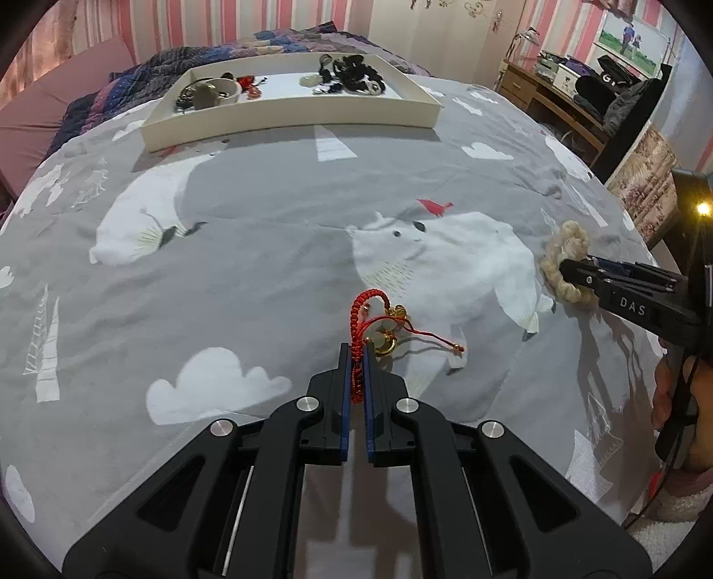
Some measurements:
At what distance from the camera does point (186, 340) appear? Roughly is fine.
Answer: Approximately 13 centimeters
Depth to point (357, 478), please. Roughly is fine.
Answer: Approximately 10 centimeters
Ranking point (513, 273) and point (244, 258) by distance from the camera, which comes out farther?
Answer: Point (513, 273)
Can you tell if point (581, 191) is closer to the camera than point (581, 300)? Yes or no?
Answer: No
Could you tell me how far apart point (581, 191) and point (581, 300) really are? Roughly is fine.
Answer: Approximately 25 centimeters
